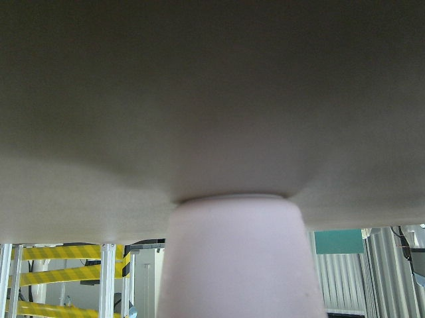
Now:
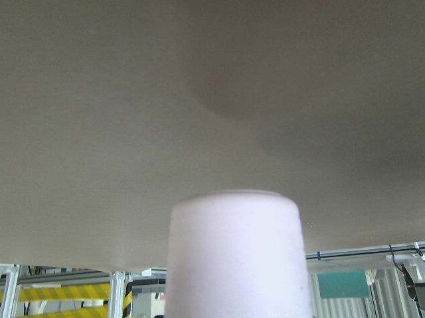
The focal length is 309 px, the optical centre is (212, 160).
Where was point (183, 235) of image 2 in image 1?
moved
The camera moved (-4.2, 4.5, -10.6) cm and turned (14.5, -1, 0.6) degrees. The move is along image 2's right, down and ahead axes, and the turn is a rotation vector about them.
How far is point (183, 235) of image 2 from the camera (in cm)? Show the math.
In image 1: it moved, so can't triangulate
Depth by eye ≈ 9.6 cm
